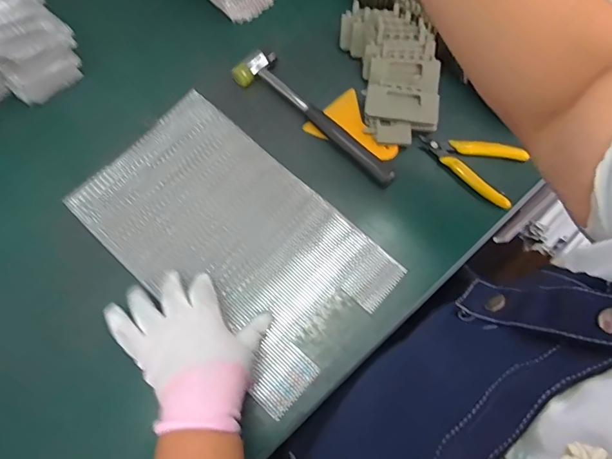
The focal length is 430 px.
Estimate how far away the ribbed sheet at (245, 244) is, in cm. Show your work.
Endpoints: (116, 157), (323, 366)
Physical size ~ 32.1 cm
Size in pixels = sqrt((323 - 116)**2 + (366 - 157)**2) = 294 px
Depth = focal length * physical size / size in pixels = 430 * 32.1 / 294 = 46.9 cm
